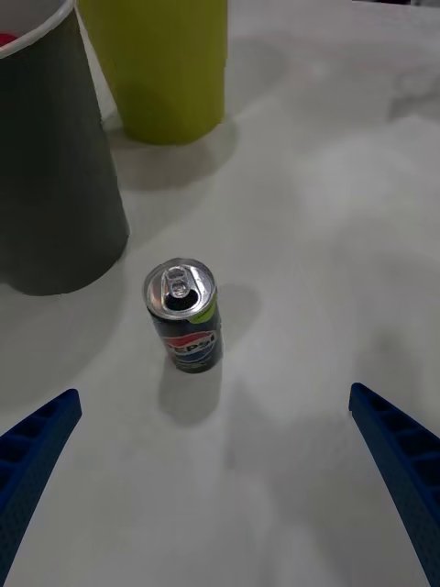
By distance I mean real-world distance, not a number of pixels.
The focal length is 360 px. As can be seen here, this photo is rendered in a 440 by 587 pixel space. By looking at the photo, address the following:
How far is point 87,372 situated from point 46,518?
117 mm

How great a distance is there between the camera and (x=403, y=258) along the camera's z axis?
383 millimetres

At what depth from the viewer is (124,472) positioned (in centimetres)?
28.7

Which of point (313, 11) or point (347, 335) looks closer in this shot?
point (347, 335)

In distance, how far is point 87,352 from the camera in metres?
0.346

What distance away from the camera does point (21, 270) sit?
0.343m

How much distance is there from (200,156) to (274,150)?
102 mm

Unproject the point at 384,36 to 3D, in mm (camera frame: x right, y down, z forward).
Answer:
(305, -477, 656)

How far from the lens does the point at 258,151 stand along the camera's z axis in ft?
1.622

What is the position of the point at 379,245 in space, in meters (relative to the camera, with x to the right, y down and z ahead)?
(0.176, -0.055, 0.394)

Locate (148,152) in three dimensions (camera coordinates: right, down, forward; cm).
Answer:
(-10.0, -20.2, 50.9)

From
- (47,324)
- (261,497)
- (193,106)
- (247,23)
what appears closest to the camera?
(261,497)

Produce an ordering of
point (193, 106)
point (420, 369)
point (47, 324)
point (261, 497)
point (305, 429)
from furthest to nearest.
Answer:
point (193, 106), point (47, 324), point (420, 369), point (305, 429), point (261, 497)

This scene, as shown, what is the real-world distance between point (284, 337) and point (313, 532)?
0.509 feet

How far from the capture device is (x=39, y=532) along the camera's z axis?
26.8 centimetres

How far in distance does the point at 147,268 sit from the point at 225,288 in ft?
0.301

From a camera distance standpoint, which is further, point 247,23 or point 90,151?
point 247,23

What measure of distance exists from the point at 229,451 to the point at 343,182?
13.59 inches

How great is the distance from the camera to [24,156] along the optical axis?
9.80 inches

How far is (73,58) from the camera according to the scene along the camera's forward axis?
0.245m

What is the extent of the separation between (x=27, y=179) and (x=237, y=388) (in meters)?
0.236

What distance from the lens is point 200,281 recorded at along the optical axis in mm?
258

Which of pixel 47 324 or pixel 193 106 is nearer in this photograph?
pixel 47 324
